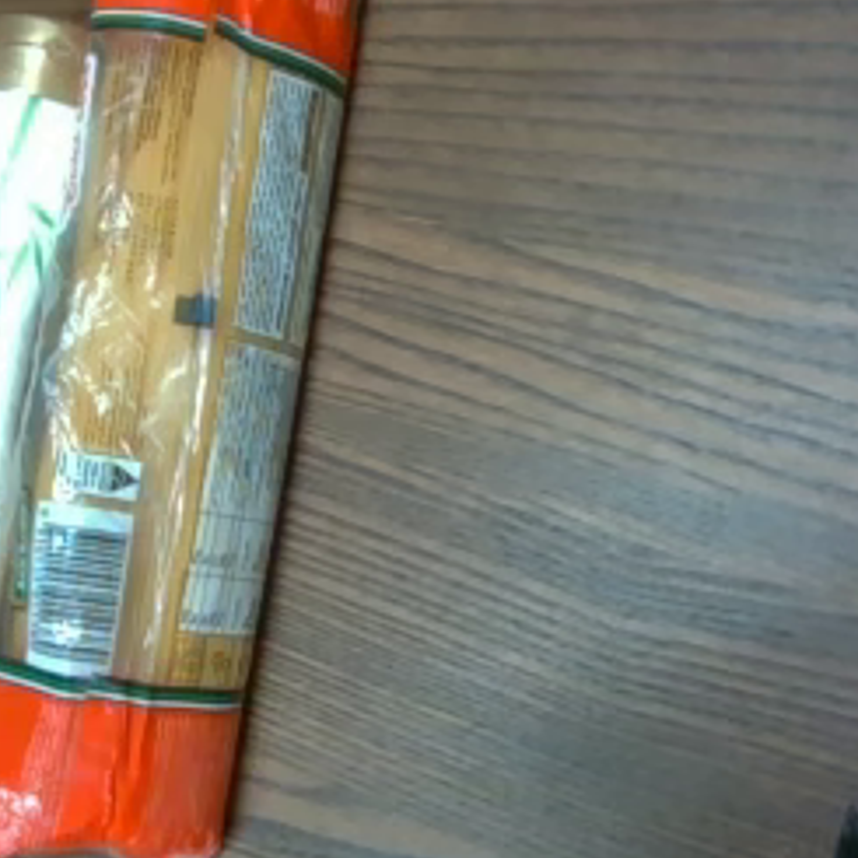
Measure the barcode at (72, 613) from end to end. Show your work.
Real span ~ 4.4 cm
Edges: (66, 675), (84, 508)
Apparent span = sqrt((84 - 66)**2 + (675 - 508)**2) = 168 px
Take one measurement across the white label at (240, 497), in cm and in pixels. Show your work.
Real span ~ 8.0 cm
Edges: (216, 632), (266, 353)
Apparent span = sqrt((266 - 216)**2 + (632 - 353)**2) = 283 px
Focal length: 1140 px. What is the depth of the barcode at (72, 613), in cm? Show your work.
Depth = focal length * real span / apparent span = 1140 * 4.4 / 168 = 29.9 cm
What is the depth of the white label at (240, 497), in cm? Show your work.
Depth = focal length * real span / apparent span = 1140 * 8.0 / 283 = 32.2 cm
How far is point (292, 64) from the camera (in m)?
0.32
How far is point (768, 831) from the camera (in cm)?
28.4
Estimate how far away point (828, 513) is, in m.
0.29
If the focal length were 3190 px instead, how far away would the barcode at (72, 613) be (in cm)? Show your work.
Depth = focal length * real span / apparent span = 3190 * 4.4 / 168 = 83.5 cm
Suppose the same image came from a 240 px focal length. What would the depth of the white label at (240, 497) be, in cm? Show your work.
Depth = focal length * real span / apparent span = 240 * 8.0 / 283 = 6.8 cm
